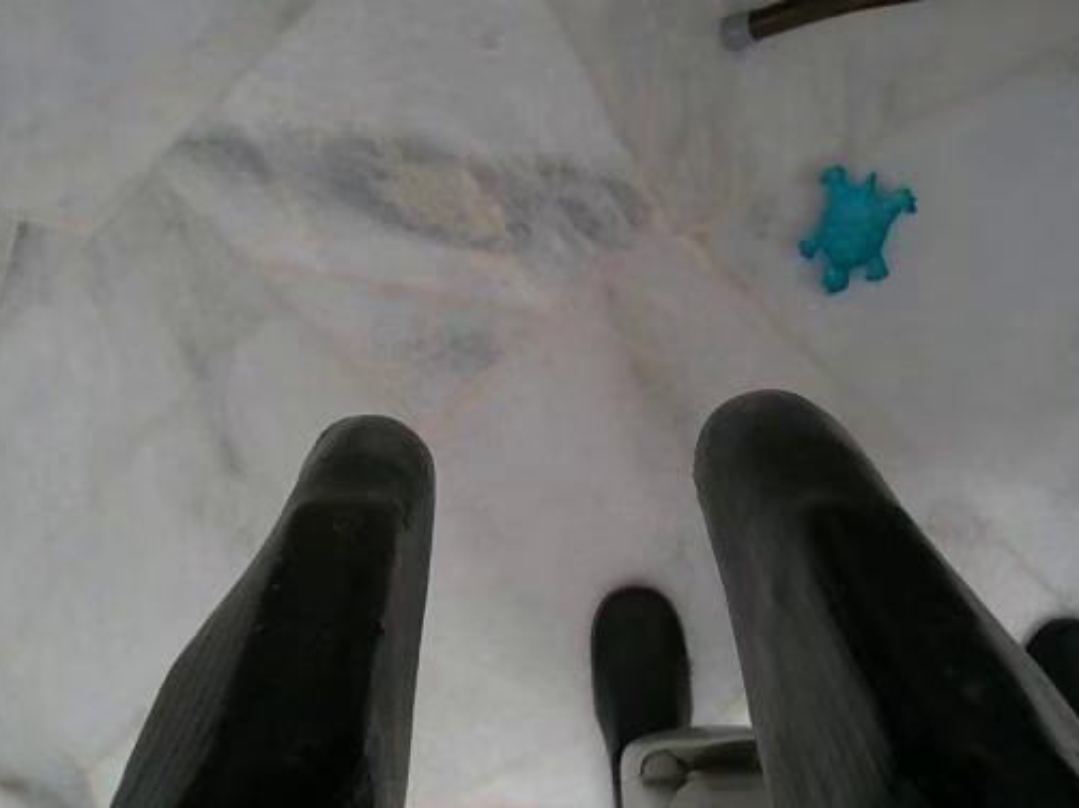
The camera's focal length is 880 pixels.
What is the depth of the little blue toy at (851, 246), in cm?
64.2
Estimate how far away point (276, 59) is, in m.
0.693
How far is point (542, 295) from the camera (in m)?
0.661
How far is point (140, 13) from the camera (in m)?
0.709
